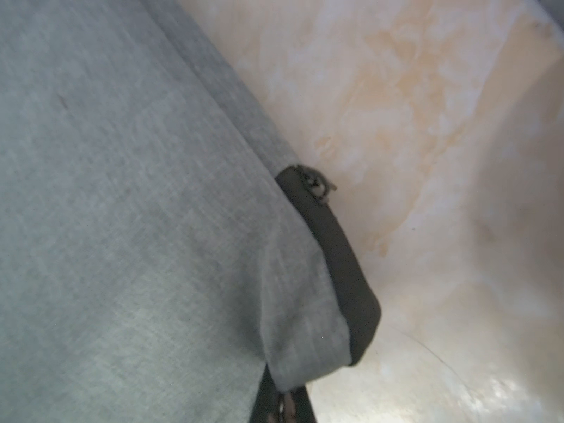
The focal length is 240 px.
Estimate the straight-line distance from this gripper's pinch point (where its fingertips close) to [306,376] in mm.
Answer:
14

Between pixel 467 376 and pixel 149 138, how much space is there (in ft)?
0.522

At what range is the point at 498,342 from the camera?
94 mm

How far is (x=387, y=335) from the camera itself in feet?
0.359

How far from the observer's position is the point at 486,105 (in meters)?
0.095

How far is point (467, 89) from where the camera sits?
9.7 cm

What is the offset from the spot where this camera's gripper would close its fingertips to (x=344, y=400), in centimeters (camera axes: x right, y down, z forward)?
(3.1, 3.6, 2.4)

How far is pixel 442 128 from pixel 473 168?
0.020 meters

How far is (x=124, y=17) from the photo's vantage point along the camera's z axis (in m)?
0.096

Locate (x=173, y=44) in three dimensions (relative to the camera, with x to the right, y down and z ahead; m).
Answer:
(-0.046, -0.065, 0.102)

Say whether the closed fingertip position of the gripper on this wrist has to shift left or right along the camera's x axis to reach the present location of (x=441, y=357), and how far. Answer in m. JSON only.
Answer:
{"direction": "right", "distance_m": 0.069}

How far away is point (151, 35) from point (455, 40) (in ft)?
0.405

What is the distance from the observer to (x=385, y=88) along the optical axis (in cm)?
10.7

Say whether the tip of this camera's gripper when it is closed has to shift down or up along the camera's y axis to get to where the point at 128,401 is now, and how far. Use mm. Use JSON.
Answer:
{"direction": "down", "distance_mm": 22}

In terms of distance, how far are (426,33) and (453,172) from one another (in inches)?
2.18

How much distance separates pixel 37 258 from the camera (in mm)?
98

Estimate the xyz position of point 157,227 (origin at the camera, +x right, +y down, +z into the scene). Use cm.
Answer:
(-4.8, 0.6, 9.2)

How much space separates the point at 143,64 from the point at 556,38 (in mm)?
155

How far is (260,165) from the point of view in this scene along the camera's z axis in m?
0.103

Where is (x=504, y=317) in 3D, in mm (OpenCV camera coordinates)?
(89, 40, 93)

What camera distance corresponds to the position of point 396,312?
0.354ft
